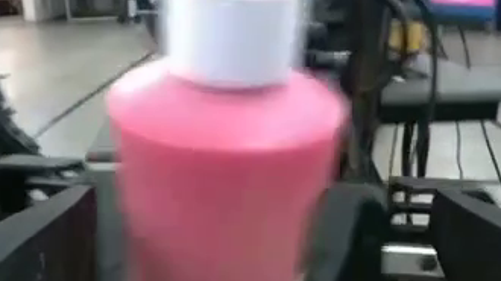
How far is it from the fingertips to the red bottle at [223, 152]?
I estimate 1.1 inches.
